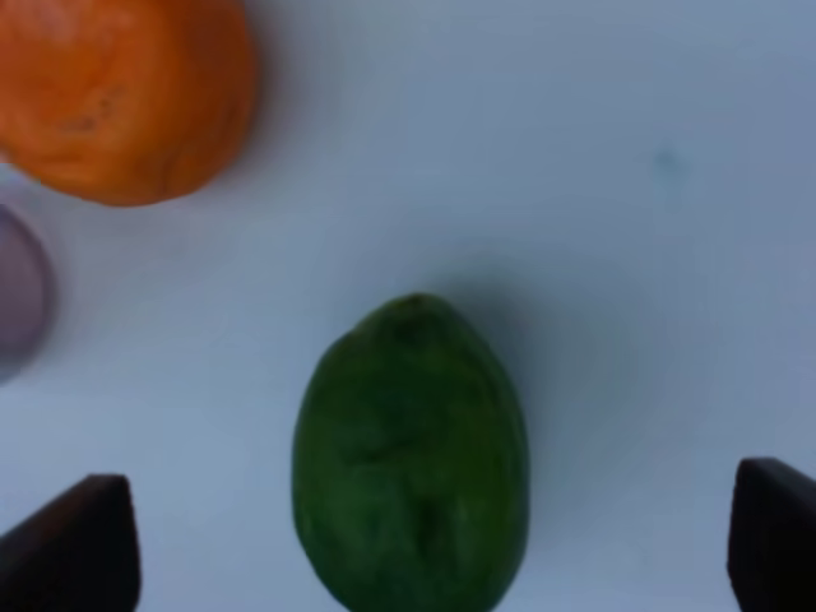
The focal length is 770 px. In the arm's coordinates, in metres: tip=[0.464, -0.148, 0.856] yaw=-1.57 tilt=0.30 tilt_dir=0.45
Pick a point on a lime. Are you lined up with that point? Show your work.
Lime: at (411, 454)
Going straight down, the gripper lands at: (447, 402)
Gap right in the picture ≈ -0.008 m
Gap up in the picture ≈ -0.011 m
Picture right, in the arm's axes = (cos(yaw), sin(yaw)) = (cos(-1.57), sin(-1.57)) = (0.001, -1.000)
Picture up, in the arm's axes = (-sin(yaw), cos(yaw)) = (1.000, 0.001)
Move = gap right × picture right + gap up × picture up = -0.008 × (0.001, -1.000) + (-0.011) × (1.000, 0.001) = (-0.011, 0.008) m
Goal = tip + move = (0.464, -0.148) + (-0.011, 0.008) = (0.453, -0.140) m
Distance to move = √((-0.011)² + 0.008²) = 0.014 m
Lined up (within 0.02 m)? 0.014 < 0.02, so yes
